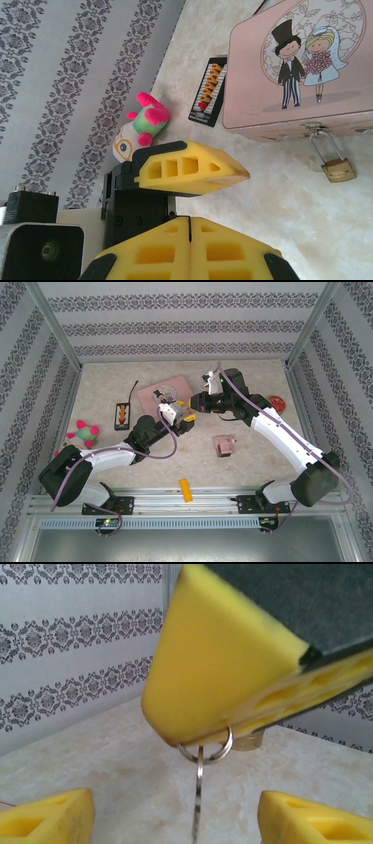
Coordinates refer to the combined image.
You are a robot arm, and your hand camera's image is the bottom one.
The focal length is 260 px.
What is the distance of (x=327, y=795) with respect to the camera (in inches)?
16.82

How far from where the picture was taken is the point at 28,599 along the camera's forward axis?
0.49 metres

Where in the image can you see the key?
(198,805)

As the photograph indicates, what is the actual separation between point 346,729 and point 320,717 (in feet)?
0.19

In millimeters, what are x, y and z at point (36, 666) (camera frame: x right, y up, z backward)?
(-310, 78, -528)

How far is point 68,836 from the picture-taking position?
71 millimetres

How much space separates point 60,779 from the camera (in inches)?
17.37

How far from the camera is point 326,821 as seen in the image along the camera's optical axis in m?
0.07

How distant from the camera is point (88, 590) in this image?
58.3 centimetres

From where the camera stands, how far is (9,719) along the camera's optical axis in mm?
506

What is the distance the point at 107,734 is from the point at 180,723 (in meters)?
0.55

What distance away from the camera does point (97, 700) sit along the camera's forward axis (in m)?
0.67

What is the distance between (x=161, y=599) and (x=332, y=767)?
62.3 centimetres

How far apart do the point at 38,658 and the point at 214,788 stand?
1.420 feet

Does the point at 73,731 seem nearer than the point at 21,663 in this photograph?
No

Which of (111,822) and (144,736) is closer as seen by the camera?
(111,822)

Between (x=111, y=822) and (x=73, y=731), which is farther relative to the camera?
(x=73, y=731)

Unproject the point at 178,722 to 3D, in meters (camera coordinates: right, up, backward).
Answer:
(-0.002, -0.004, -0.061)
